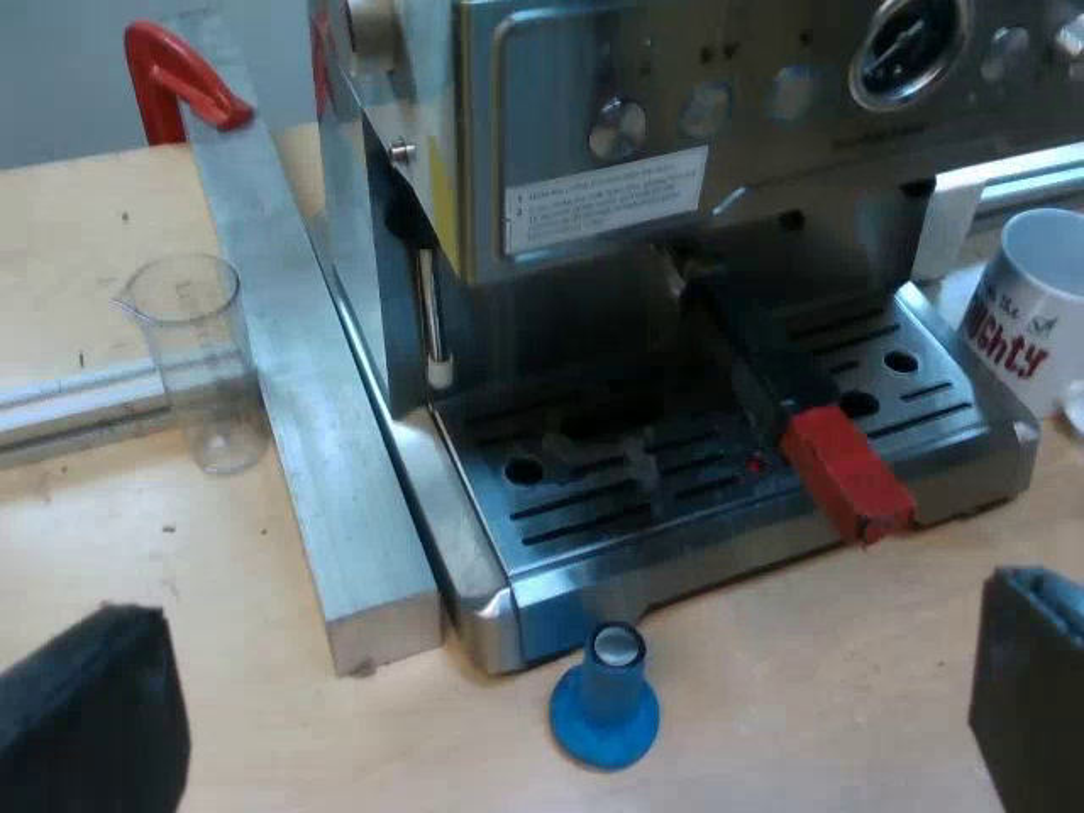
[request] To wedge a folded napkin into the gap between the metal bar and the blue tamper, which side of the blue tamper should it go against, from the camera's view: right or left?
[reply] left
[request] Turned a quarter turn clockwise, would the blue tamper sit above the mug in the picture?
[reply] yes
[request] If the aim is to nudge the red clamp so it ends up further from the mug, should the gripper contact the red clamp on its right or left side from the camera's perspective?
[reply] right
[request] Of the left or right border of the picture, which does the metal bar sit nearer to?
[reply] left
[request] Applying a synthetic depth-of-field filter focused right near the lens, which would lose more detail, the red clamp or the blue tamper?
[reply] the red clamp
